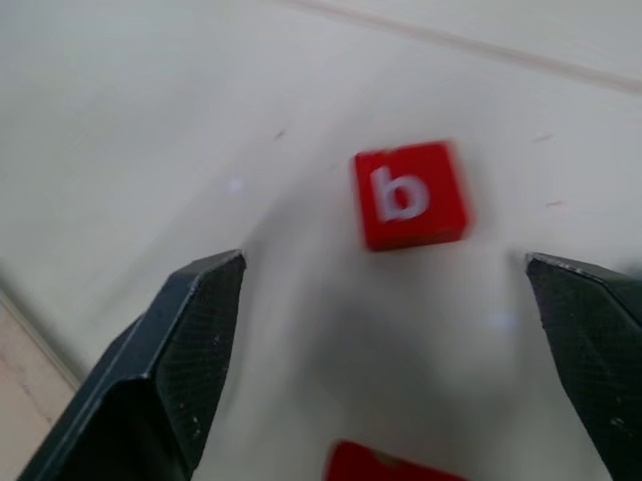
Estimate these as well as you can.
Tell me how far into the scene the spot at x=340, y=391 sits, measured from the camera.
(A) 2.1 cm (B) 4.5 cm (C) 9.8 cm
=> (C) 9.8 cm
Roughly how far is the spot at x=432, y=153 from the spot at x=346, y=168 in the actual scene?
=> 2.8 cm.
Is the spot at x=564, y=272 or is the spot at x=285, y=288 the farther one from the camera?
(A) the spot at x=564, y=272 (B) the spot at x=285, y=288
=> (B) the spot at x=285, y=288
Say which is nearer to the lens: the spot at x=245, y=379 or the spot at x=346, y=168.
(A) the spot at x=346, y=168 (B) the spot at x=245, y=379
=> (B) the spot at x=245, y=379
